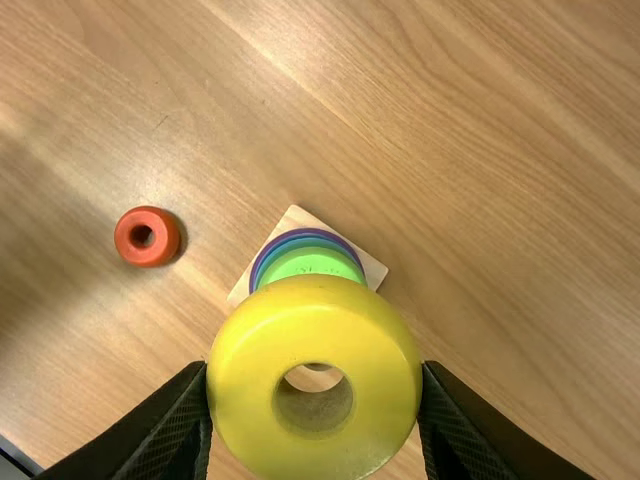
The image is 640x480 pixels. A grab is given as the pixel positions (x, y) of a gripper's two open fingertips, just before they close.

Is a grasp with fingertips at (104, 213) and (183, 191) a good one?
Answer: No

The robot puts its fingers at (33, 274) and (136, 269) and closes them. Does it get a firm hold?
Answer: No

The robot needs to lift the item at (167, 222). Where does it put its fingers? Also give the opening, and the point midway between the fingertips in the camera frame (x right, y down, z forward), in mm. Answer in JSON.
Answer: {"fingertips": [[151, 280], [152, 191]], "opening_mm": 65, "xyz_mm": [-117, -4, 281]}

